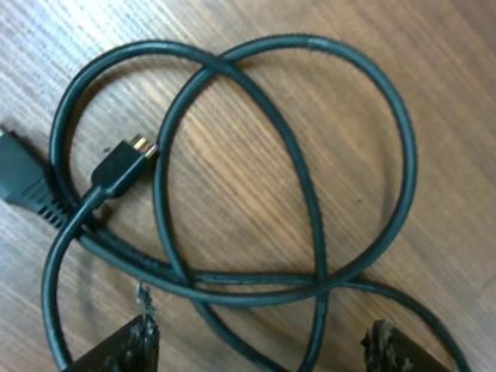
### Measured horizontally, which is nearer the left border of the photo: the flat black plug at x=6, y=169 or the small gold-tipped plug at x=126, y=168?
the flat black plug

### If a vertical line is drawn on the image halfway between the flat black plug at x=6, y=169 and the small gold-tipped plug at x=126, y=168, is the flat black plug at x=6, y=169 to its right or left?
left

